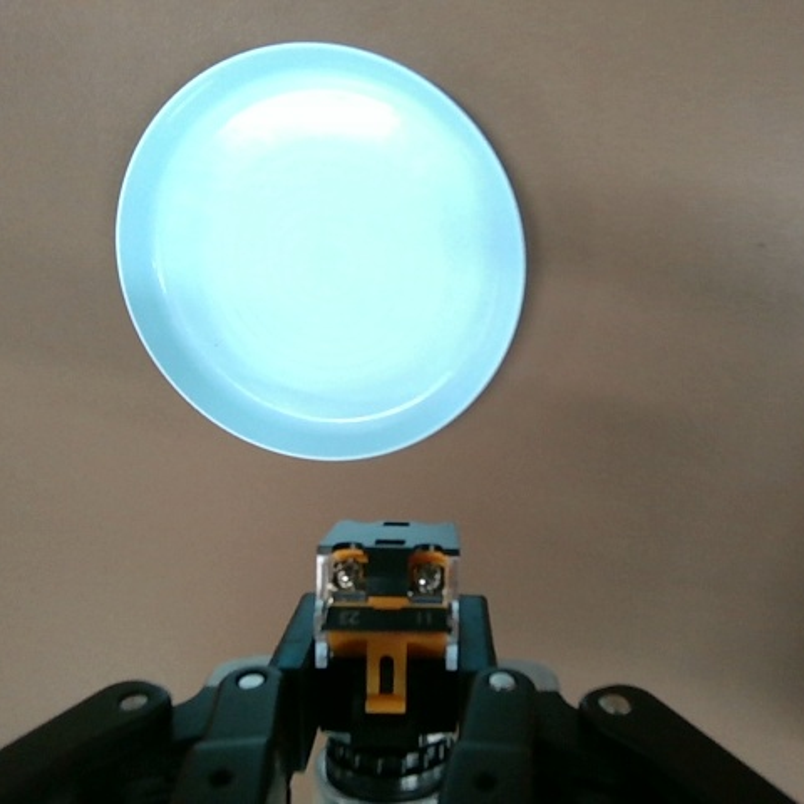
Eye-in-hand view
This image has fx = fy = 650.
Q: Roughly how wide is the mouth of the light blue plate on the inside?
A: 174 mm.
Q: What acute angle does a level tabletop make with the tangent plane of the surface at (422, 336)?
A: 4 deg.
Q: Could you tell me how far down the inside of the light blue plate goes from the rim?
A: 13 mm.
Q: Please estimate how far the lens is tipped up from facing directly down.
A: 21 deg.
